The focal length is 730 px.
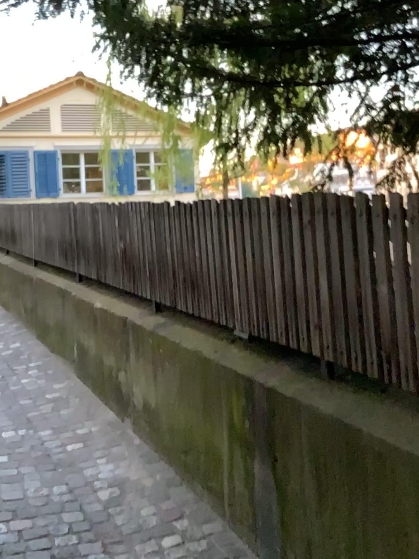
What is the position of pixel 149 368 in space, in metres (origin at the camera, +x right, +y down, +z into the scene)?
(-0.33, 0.48, 4.03)

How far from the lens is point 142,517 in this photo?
3308 mm

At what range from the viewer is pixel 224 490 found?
319 centimetres

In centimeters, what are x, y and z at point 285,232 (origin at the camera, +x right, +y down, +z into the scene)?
(28, -18, 273)

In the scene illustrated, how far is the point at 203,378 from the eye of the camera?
131 inches

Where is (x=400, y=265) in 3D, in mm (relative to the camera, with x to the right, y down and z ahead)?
(550, -40, 2107)

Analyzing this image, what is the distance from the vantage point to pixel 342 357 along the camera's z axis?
2445 mm

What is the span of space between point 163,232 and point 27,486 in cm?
146

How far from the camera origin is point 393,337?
2.17 m

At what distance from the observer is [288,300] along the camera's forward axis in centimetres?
275

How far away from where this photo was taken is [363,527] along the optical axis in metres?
2.19

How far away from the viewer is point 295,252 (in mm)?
2668

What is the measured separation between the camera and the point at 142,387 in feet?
13.6
